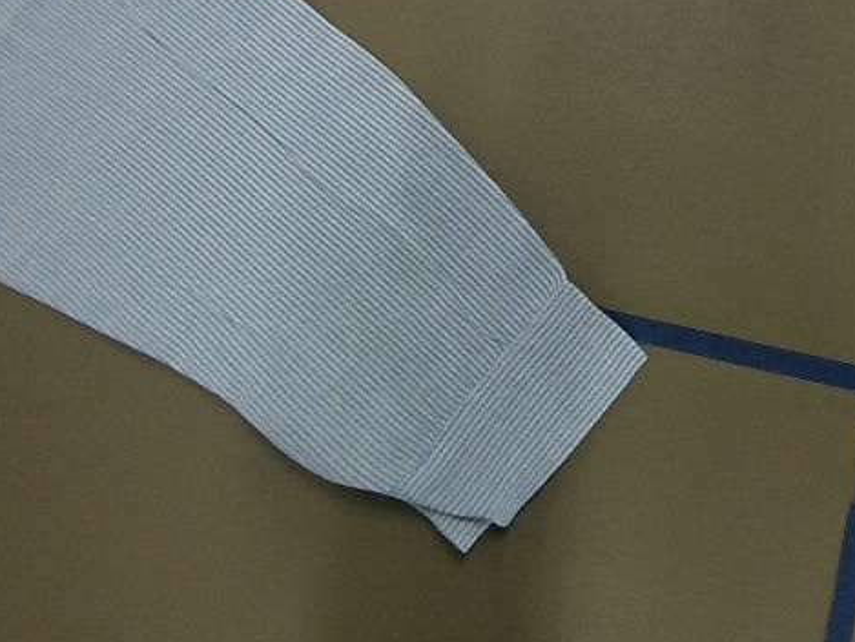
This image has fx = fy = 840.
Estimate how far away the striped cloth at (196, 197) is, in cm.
33.9
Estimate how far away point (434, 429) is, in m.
0.33
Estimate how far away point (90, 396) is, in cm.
33.9
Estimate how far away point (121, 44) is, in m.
0.35
